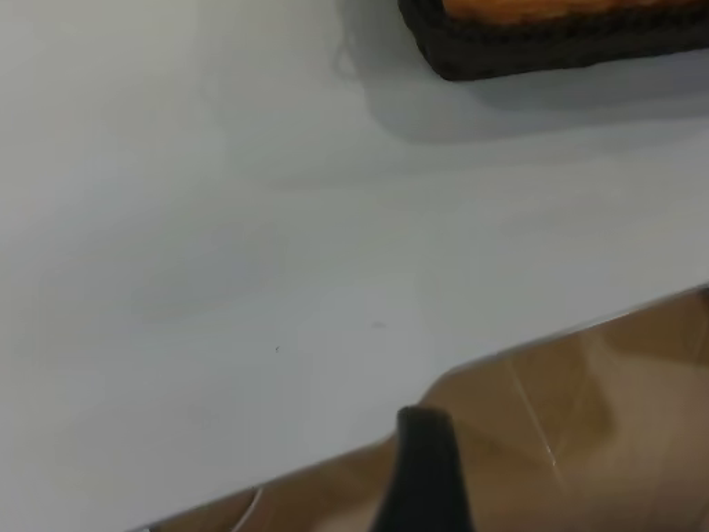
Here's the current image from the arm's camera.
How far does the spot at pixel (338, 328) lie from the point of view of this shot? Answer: 0.485 metres
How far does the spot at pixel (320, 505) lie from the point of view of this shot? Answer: 1.292 metres
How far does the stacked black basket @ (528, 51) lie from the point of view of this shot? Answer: 0.461 metres
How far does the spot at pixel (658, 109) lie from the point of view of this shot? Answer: 0.547 metres
